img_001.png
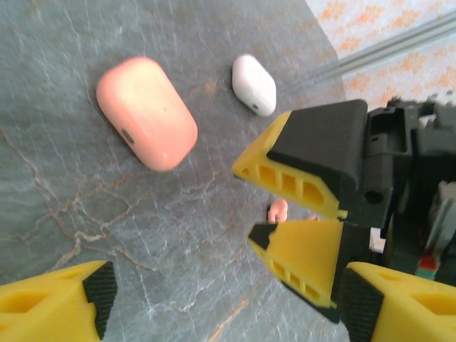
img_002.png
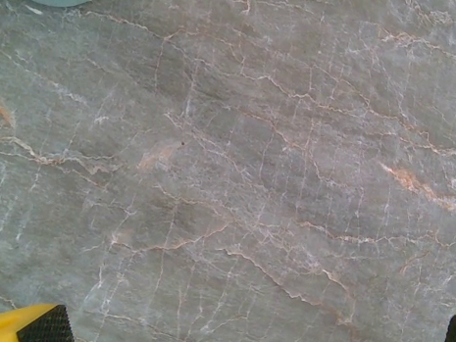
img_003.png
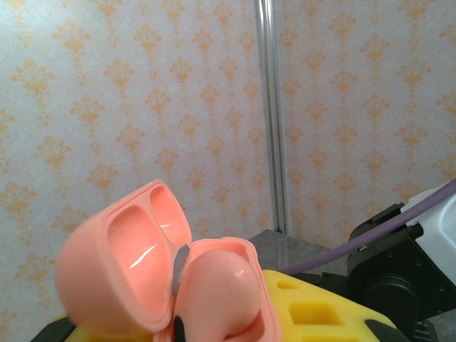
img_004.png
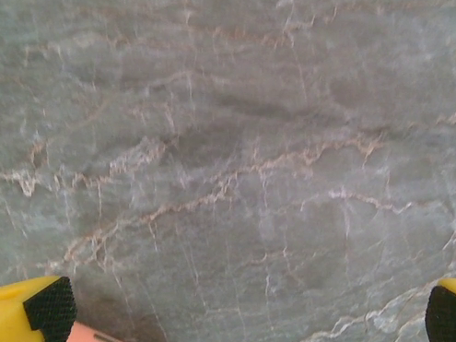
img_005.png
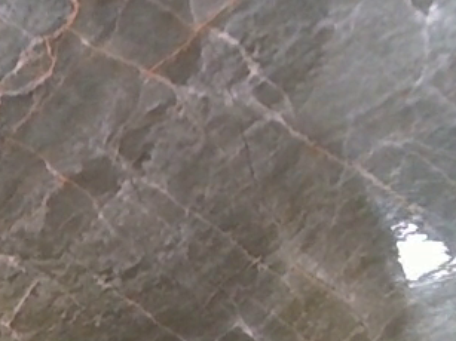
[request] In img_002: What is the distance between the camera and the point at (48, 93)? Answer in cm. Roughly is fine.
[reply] 18 centimeters
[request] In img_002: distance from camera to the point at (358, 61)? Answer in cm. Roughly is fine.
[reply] 24 centimeters
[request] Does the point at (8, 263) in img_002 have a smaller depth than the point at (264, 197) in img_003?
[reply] yes
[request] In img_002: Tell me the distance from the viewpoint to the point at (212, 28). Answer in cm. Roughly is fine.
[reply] 21 centimeters
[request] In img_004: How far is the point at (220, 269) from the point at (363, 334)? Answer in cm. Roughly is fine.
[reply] 6 centimeters
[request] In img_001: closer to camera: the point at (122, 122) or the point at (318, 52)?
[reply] the point at (122, 122)
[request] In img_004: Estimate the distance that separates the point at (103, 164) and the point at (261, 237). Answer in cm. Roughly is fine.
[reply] 6 centimeters
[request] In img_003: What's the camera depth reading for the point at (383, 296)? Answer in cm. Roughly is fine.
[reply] 20 centimeters
